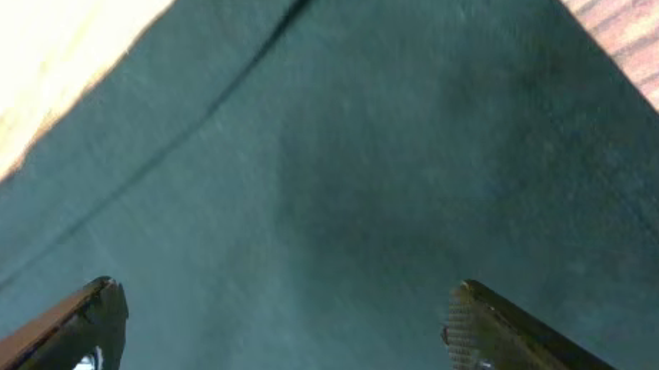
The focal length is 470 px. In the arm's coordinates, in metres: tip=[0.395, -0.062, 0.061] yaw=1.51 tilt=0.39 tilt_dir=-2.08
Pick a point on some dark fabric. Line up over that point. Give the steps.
Dark fabric: pixel (366, 135)
Where the gripper would land: (356, 187)
Error right in the image ~ 0.002 m
Error up in the image ~ 0.019 m
Image right, in the arm's axes = (cos(yaw), sin(yaw)) = (cos(1.51), sin(1.51)) = (0.061, 0.998)
Image up, in the arm's axes = (-sin(yaw), cos(yaw)) = (-0.998, 0.061)
Move = error right * image right + error up * image up = 0.002 * (0.061, 0.998) + 0.019 * (-0.998, 0.061) = (-0.019, 0.003) m
Goal = tip + move = (0.395, -0.062) + (-0.019, 0.003) = (0.376, -0.059) m
Distance to move = sqrt((-0.019)**2 + 0.003**2) = 0.019 m
Lined up before the move (within 0.02 m)? 0.019 < 0.02, so yes
